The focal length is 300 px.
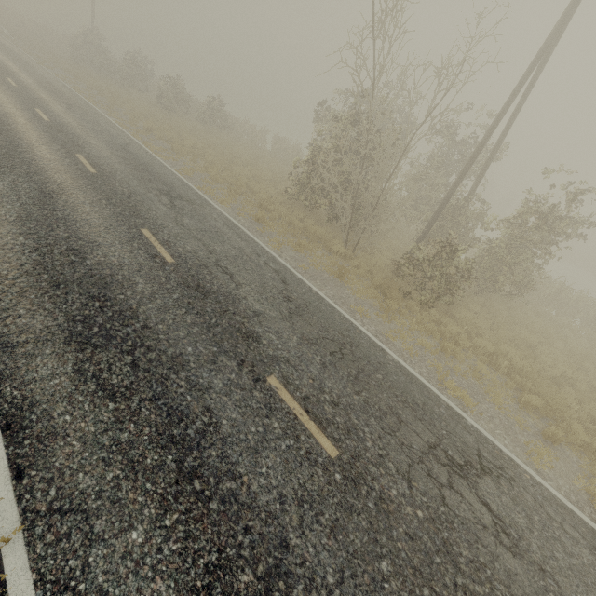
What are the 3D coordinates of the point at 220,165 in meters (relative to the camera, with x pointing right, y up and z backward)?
(-4.50, 7.67, -17.23)

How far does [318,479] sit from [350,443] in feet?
2.97

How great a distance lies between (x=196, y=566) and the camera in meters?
3.22

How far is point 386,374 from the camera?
6973 mm

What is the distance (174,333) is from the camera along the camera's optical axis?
5.70m

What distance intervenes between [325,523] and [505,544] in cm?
298

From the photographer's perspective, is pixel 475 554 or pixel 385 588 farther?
pixel 475 554

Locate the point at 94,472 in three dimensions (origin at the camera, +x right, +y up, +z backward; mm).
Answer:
(-2462, -2113, -3605)

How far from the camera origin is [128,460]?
3.81m

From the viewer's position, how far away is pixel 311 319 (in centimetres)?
770

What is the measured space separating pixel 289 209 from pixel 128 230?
8.00 meters

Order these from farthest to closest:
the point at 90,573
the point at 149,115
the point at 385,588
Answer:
the point at 149,115 > the point at 385,588 > the point at 90,573

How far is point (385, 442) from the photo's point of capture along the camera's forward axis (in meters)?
5.32

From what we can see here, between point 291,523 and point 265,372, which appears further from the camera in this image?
point 265,372

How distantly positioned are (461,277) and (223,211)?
929cm

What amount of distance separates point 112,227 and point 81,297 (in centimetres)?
302

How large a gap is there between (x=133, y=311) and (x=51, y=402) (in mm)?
2105

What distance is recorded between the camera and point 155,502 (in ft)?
11.7

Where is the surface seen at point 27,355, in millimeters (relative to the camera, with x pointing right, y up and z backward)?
(-4085, -865, -4500)

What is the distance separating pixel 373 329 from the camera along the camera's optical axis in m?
8.80

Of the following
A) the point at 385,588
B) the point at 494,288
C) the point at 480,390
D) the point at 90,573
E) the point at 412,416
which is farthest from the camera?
the point at 494,288
